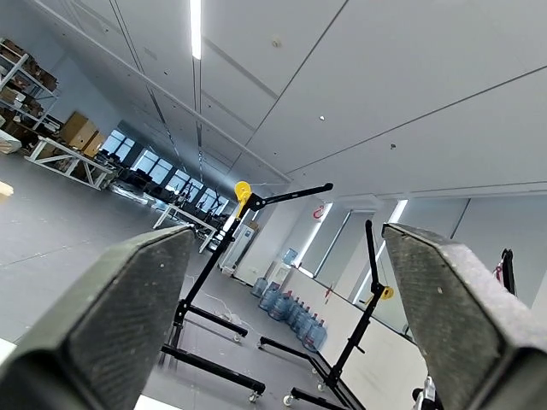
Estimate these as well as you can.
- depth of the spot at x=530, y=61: 1335 millimetres
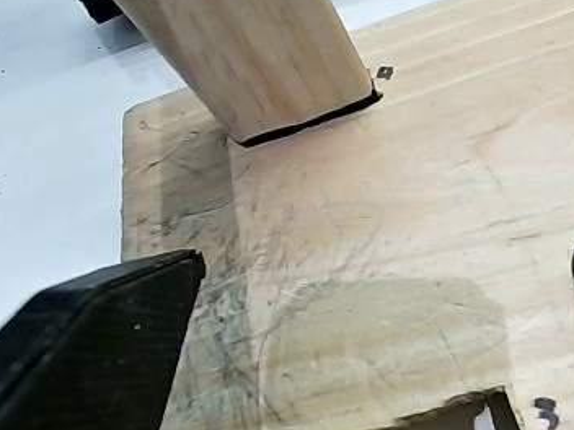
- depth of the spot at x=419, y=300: 98 millimetres
